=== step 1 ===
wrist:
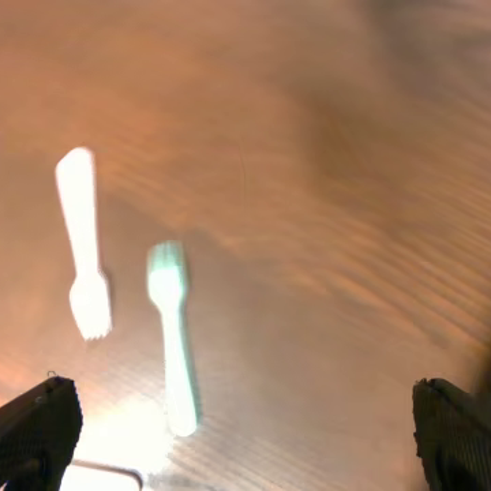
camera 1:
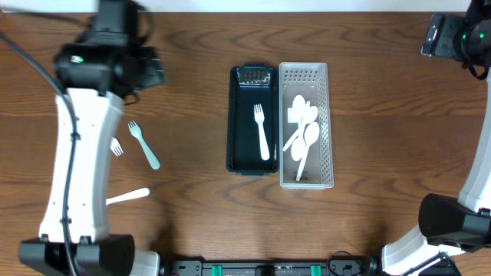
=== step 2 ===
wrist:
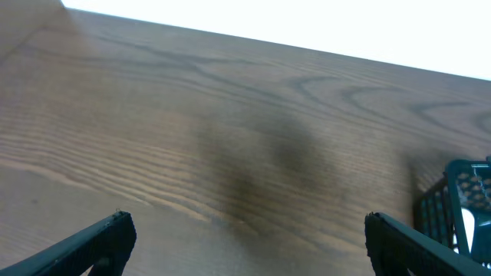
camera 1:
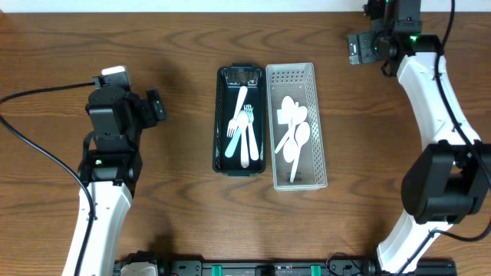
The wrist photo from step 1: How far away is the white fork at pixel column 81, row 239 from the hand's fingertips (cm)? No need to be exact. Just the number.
32
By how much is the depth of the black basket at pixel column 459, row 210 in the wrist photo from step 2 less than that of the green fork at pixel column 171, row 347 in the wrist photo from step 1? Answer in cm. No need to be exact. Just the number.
14
